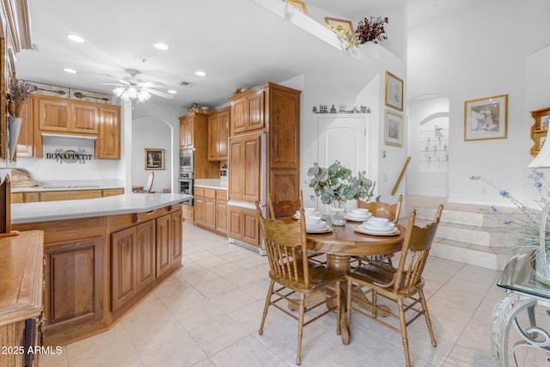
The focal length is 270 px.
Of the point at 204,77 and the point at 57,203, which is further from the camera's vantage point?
the point at 204,77

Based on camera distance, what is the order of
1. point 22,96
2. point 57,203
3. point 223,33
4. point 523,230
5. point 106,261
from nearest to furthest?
point 523,230
point 22,96
point 106,261
point 57,203
point 223,33

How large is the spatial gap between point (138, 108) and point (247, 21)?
13.5 feet

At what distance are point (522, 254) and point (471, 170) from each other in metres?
4.62

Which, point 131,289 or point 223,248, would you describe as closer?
point 131,289

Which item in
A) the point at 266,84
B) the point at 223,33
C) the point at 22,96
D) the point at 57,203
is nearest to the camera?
the point at 22,96

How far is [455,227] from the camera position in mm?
4051

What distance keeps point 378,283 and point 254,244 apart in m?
2.42

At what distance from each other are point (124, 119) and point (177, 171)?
5.20 feet

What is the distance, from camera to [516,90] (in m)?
4.66

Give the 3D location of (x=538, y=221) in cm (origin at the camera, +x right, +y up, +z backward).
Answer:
(135, -19, -138)

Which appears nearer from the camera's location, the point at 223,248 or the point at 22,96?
the point at 22,96

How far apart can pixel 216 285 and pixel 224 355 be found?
1130 mm

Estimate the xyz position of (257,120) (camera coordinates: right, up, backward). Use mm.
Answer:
(-260, 927, -3971)

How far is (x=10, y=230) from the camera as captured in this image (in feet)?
5.18

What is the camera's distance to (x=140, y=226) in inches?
95.3

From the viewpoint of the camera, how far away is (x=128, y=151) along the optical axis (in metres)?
5.23

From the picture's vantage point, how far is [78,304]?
192 centimetres

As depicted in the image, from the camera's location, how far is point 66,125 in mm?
4840

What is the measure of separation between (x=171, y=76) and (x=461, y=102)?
5460 mm

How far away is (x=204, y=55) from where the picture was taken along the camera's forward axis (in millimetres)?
3512

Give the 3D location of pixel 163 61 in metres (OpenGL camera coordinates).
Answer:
(-1.54, 1.69, -3.71)

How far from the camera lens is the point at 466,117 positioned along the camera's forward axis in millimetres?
5246
